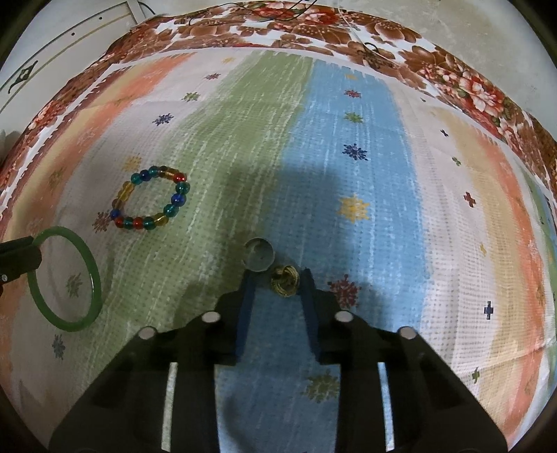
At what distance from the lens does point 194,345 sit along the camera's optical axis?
6.0 centimetres

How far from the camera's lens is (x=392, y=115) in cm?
20.9

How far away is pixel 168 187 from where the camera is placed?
14.6 centimetres

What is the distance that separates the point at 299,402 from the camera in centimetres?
8.6

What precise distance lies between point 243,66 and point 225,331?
0.328m

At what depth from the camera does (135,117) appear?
189mm

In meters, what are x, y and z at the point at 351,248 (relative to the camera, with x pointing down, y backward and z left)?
(0.015, -0.129, -0.046)

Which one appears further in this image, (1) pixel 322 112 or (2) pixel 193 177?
(1) pixel 322 112

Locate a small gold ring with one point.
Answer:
[285, 279]

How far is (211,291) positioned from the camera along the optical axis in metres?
0.115

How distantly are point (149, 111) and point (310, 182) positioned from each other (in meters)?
0.211

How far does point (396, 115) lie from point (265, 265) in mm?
238

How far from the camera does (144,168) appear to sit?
0.154 metres

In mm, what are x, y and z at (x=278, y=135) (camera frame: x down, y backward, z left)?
(-77, -174, 1)

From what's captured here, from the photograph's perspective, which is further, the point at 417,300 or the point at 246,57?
the point at 246,57

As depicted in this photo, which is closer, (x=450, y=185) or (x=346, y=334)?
(x=346, y=334)

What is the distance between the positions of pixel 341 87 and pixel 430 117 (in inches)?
5.73

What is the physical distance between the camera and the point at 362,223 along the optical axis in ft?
0.452
